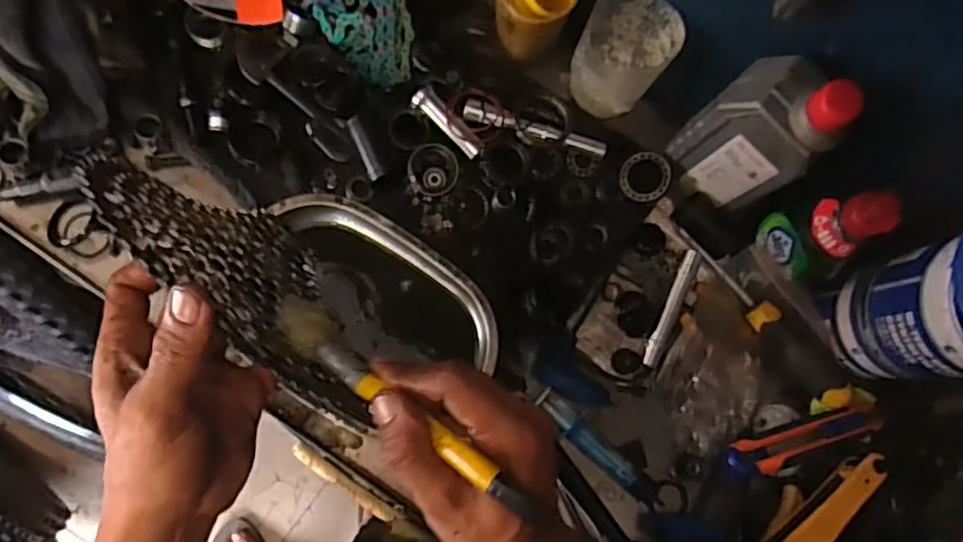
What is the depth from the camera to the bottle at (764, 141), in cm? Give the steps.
Edges: (687, 190), (821, 70)
Actual size parallel to the image plane ≈ 13.3 cm
Apparent size = √((821 − 687)² + (190 − 70)²) = 180 px
Focal length ≈ 660 px
Distance = focal length × actual size / apparent size = 660 × 13.3 / 180 = 48.8 cm
